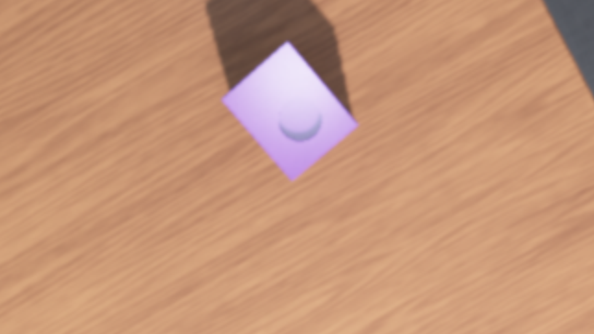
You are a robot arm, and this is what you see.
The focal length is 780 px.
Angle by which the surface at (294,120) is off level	0°
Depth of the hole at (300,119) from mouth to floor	0.4 centimeters
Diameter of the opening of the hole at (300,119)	2.4 centimeters
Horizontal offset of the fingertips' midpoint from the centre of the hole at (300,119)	2.0 centimeters
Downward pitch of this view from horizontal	81°
